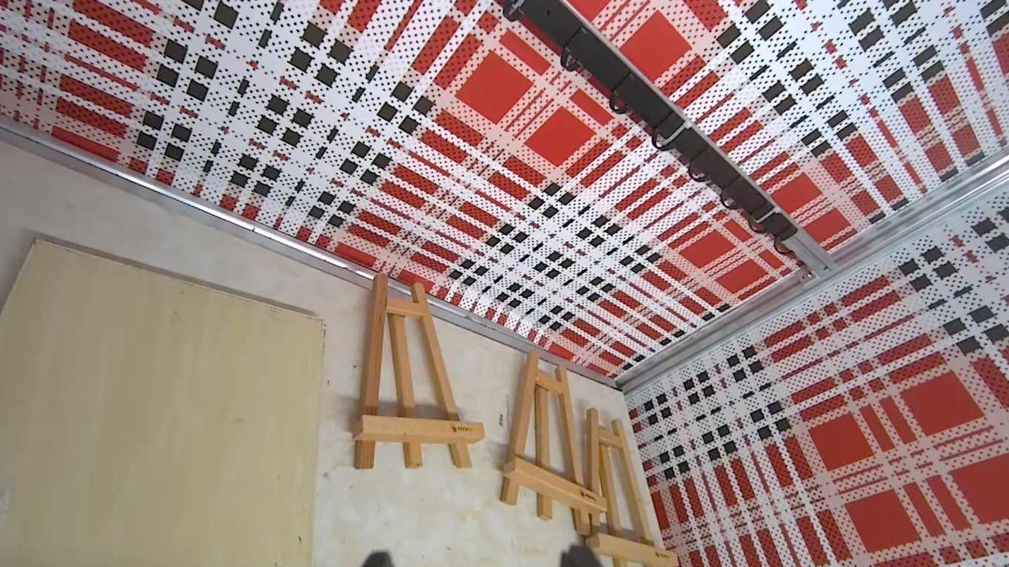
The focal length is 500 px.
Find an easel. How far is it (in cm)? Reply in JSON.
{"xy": [382, 428], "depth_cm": 61.0}
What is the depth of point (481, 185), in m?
0.73
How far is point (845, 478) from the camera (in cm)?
78.7
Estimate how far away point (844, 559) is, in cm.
75.5
